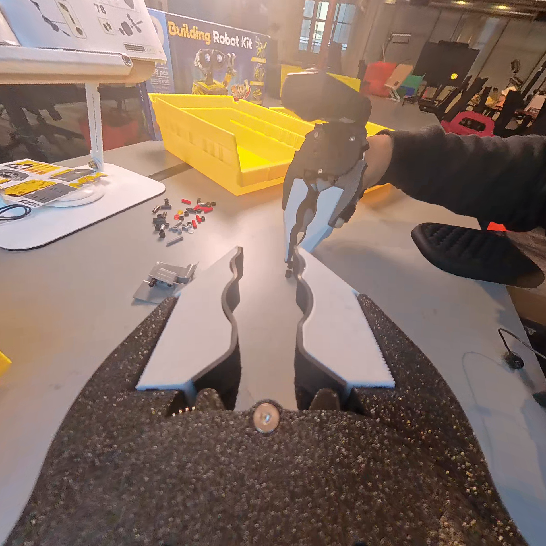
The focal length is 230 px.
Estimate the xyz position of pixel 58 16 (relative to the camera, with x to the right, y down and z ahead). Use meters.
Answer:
(-0.219, -0.263, 0.234)

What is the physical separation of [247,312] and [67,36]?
1.136 ft

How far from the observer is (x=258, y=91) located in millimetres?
637

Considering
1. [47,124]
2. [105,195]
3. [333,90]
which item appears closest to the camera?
[333,90]

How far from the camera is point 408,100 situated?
292.7 centimetres

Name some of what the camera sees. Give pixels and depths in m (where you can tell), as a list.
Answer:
- grey table [384, 295]: 0.287 m
- white stand [94, 118]: 0.333 m
- yellow bin [236, 138]

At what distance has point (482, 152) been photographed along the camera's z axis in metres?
0.290

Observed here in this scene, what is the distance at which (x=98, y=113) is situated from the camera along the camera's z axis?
1.072 feet

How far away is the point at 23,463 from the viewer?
5.44 inches

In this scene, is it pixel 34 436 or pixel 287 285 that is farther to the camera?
pixel 287 285

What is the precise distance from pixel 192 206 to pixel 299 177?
0.192 m

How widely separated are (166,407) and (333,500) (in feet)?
0.137

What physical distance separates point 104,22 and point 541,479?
609 mm

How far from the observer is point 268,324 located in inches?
9.22

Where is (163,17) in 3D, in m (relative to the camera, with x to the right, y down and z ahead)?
(-0.212, -0.494, 0.442)

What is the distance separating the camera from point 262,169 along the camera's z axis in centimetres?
39.6

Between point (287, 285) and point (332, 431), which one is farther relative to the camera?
point (287, 285)

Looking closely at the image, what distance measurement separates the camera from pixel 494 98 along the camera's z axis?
13.743 feet
